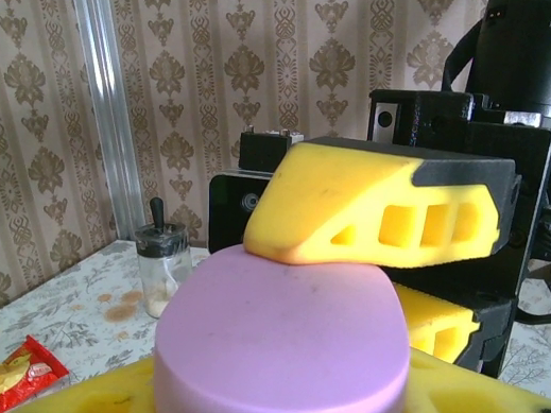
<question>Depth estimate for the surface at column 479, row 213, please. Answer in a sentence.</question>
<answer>From the viewpoint of this photo, the surface at column 479, row 213 is 4.0 in away.</answer>
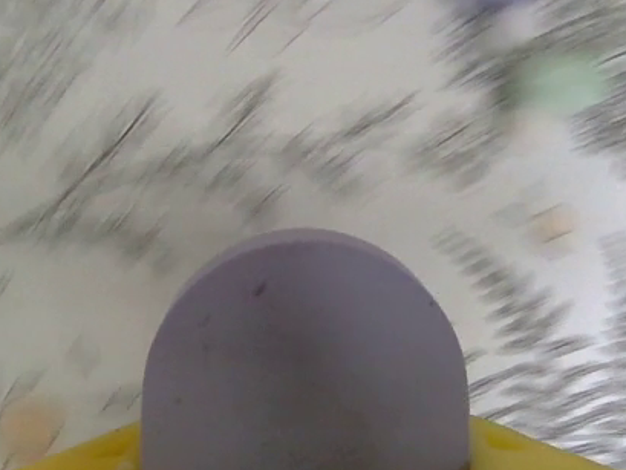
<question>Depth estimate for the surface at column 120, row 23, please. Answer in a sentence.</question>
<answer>From the viewpoint of this photo, the surface at column 120, row 23 is 5.1 in away.</answer>
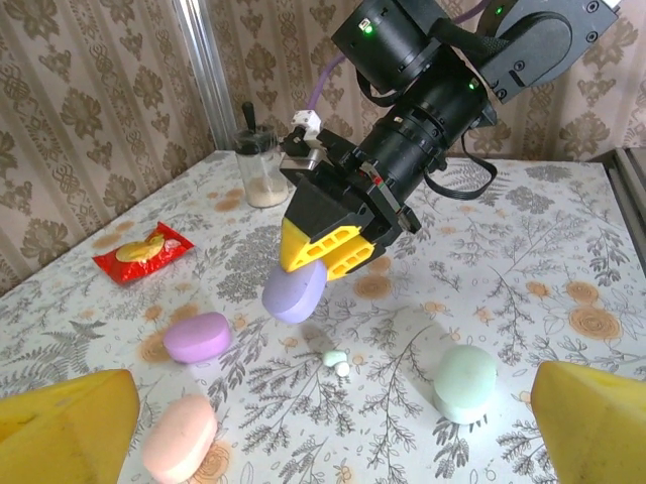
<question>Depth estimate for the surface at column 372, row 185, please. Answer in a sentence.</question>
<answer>From the viewpoint of this photo, the surface at column 372, row 185 is 10.4 in away.</answer>
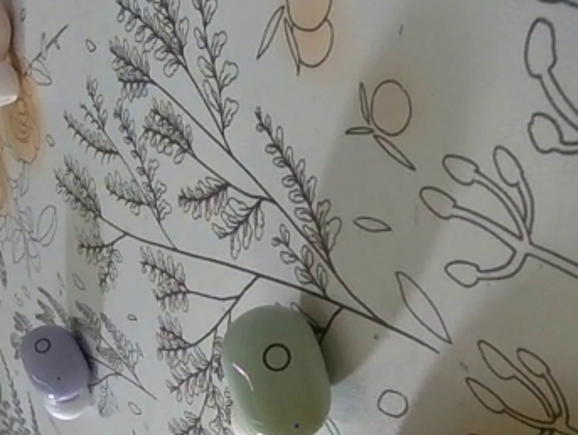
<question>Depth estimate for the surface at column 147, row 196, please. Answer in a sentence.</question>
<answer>From the viewpoint of this photo, the surface at column 147, row 196 is 5.4 in away.</answer>
